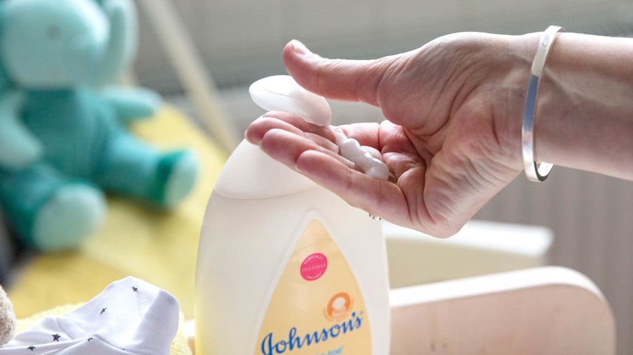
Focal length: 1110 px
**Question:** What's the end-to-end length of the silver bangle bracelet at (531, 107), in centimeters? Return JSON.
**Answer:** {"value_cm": 6.5}

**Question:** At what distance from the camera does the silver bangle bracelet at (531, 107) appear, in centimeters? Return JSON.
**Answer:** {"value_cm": 46.8}

